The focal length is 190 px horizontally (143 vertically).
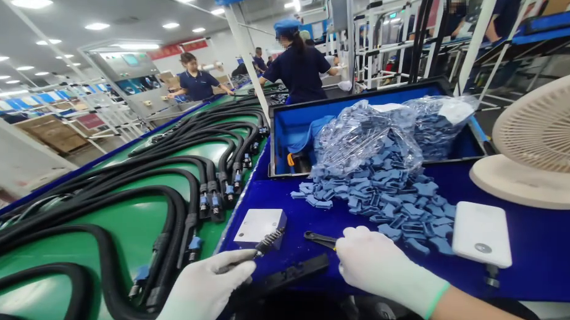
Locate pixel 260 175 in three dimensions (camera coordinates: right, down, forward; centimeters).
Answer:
(-9.2, 8.2, 74.5)

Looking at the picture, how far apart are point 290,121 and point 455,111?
1.942 feet

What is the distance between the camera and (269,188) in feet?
1.976

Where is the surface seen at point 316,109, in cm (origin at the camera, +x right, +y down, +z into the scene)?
(12.8, -27.1, 83.4)

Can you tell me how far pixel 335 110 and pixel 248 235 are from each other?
710 millimetres

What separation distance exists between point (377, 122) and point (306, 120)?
41.9 centimetres

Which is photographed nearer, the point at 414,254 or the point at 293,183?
the point at 414,254

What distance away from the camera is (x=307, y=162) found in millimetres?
788

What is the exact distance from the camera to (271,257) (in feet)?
1.249

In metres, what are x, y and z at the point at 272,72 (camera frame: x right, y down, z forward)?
(-0.113, -1.014, 1.861)

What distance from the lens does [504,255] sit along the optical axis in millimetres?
275

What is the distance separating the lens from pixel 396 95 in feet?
2.523

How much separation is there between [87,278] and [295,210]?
62.8cm

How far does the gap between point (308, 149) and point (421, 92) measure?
19.38 inches

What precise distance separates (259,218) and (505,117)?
1.717ft

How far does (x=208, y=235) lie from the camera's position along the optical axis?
0.547 metres

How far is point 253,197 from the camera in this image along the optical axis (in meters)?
0.592

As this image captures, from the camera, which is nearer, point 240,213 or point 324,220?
point 324,220

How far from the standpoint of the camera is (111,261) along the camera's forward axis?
520mm

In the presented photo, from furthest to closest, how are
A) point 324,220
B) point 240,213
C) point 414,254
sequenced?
point 240,213 → point 324,220 → point 414,254

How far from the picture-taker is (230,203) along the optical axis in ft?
2.064

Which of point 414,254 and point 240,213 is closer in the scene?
point 414,254

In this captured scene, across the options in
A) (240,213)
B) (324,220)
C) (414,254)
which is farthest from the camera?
(240,213)
